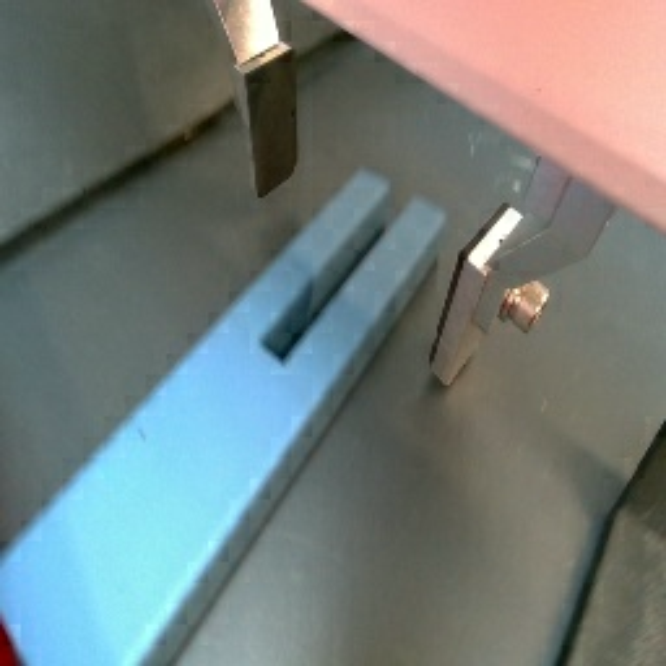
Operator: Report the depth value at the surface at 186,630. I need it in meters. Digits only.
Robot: 0.095
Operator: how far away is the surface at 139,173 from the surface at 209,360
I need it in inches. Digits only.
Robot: 4.5
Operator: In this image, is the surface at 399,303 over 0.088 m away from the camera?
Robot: yep
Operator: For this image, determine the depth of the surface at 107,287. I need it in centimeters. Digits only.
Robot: 15.7
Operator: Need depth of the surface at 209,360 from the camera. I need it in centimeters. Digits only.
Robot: 11.9
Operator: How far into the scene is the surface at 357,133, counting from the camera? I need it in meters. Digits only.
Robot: 0.207
